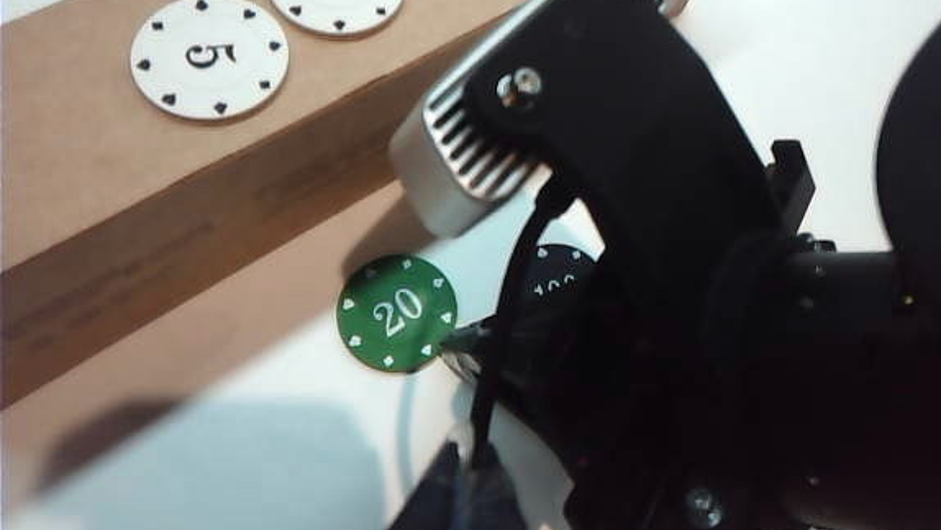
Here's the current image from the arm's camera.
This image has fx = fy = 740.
What's the z-distance of the box at <136, 205> from the camera?
(a) 56 centimeters
(b) 32 centimeters
(c) 18 centimeters
(d) 10 centimeters
c

Determine whether the green chip at <395, 309> is positioned to the right of the gripper in the frame.
(a) No
(b) Yes
a

Advance the TCP 20 centimeters along its approach direction: would it remain short of the green chip at <395, 309>?
(a) Yes
(b) No
b

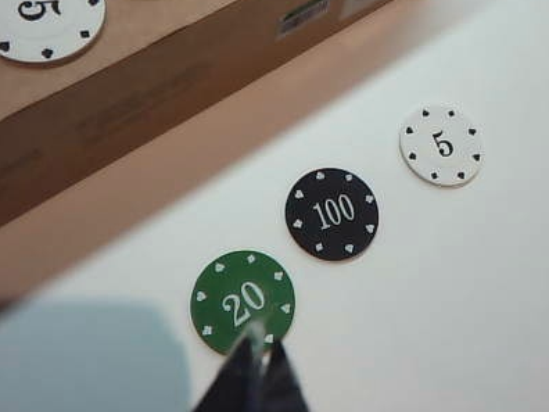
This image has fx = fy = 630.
What's the z-distance of the green chip at <244, 286> from the camera?
(a) 24 centimeters
(b) 14 centimeters
(c) 40 centimeters
(d) 8 centimeters
a

Determine whether the green chip at <244, 286> is positioned to the right of the gripper in the frame.
(a) Yes
(b) No
b

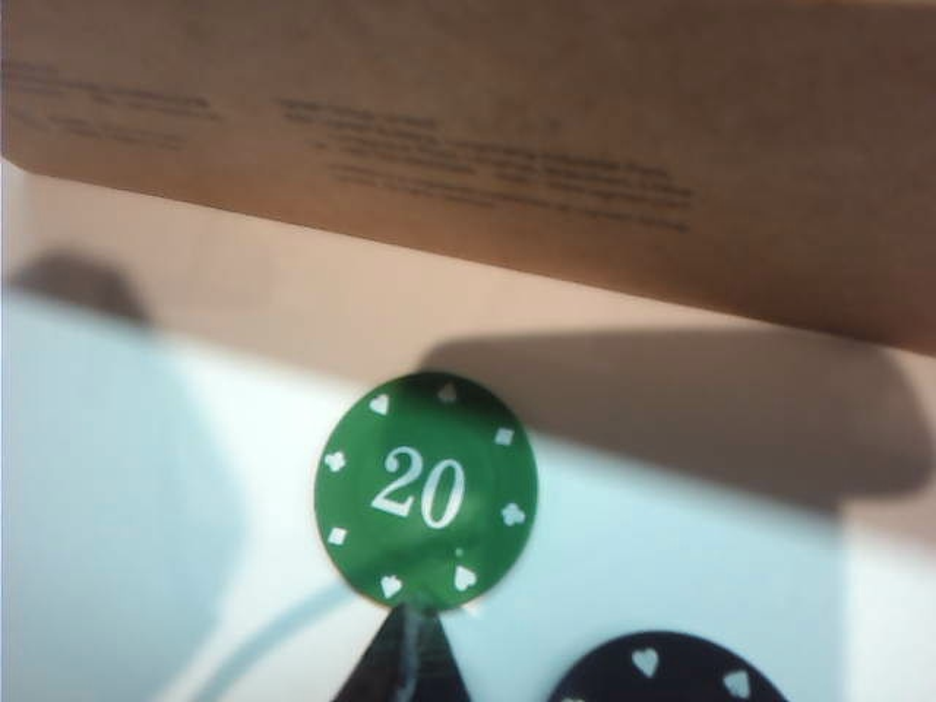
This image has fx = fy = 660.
What's the z-distance of the green chip at <427, 467> from the camera?
(a) 7 centimeters
(b) 11 centimeters
b

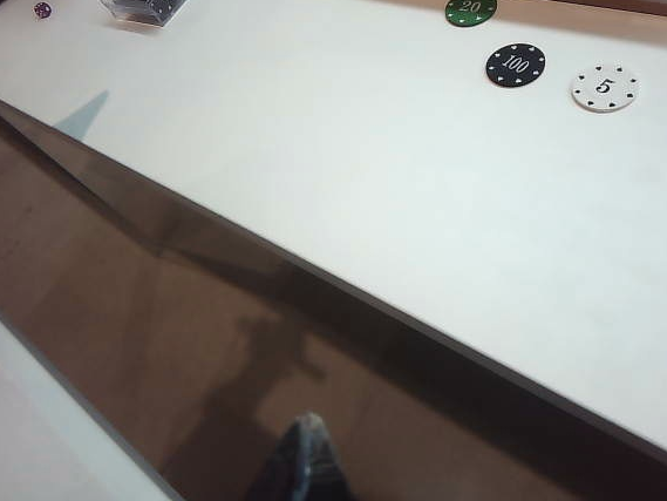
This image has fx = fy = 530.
What's the z-distance of the green chip at <469, 8> from the camera?
(a) 23 centimeters
(b) 13 centimeters
(c) 41 centimeters
(d) 7 centimeters
c

